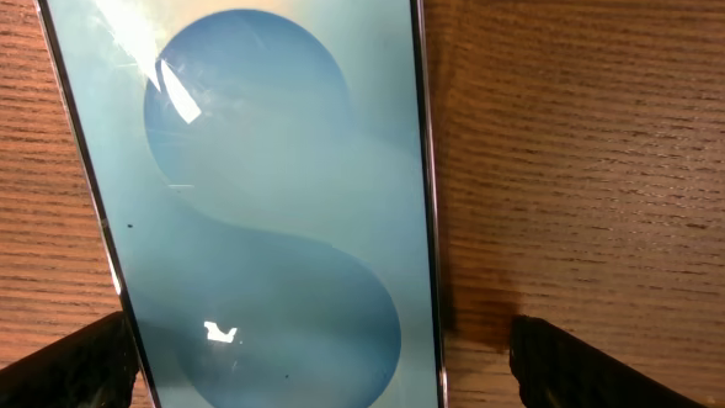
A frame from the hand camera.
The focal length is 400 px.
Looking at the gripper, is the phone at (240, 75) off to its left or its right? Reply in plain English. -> To line up with the phone, the gripper must shift left.
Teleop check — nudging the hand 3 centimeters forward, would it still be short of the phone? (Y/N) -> N.
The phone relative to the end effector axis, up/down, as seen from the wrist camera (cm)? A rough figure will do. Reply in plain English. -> Viewed through the wrist-mounted camera, the phone is displaced vertically from the gripper's boresight by 6 centimeters up.
